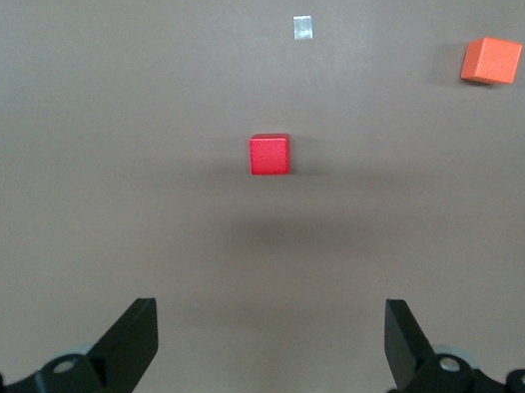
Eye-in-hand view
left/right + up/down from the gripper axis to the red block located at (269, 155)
2.5 cm to the left and 4.1 cm up
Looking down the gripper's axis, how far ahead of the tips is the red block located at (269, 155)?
about 34.0 cm
